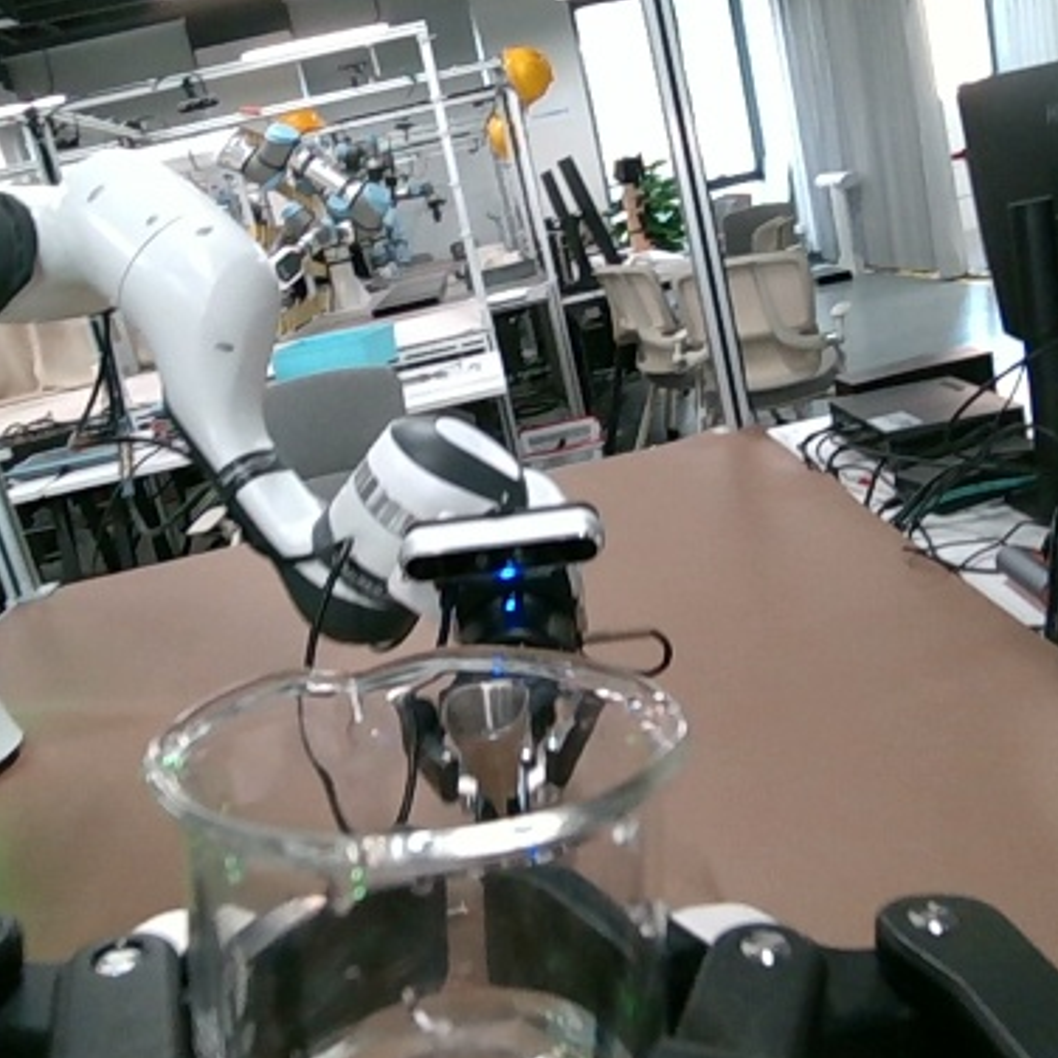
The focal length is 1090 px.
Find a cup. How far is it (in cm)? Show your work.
Location: (429, 921)
Opposite edges: (192, 883), (657, 883)
Apparent size = 657 - 192 = 465 px
Physical size ≈ 4.6 cm
Depth = focal length × physical size / apparent size = 1090 × 4.6 / 465 = 10.8 cm
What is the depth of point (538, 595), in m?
0.64
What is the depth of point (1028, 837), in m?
0.65
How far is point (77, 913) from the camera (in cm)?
79.0
